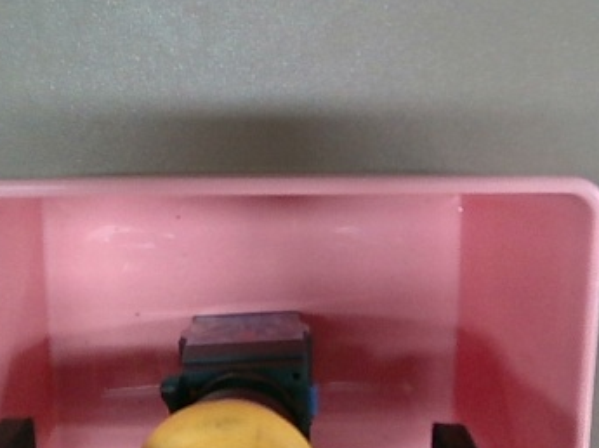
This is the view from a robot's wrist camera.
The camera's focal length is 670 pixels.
Q: please estimate depth for the point at (323, 429)
Options: 47.0 centimetres | 22.2 centimetres
A: 22.2 centimetres
Q: Depth estimate for the point at (273, 19), please.
Options: 38.5 centimetres | 10.0 centimetres | 5.1 centimetres | 19.6 centimetres
A: 19.6 centimetres
Q: Depth reading at the point at (101, 270)?
Options: 20.5 centimetres | 35.3 centimetres | 11.8 centimetres
A: 20.5 centimetres
Q: Depth estimate for the point at (217, 301), please.
Options: 21.0 centimetres | 13.9 centimetres
A: 21.0 centimetres
Q: Next, the distance between the point at (101, 292) and the point at (323, 429).
Options: 15.5 centimetres | 8.4 centimetres | 4.6 centimetres
A: 8.4 centimetres
